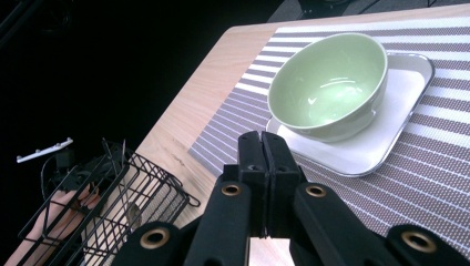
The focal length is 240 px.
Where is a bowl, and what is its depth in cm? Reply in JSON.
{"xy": [327, 91], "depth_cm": 29.9}
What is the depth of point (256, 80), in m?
0.43
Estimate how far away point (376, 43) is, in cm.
22.6
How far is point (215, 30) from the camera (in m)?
1.27
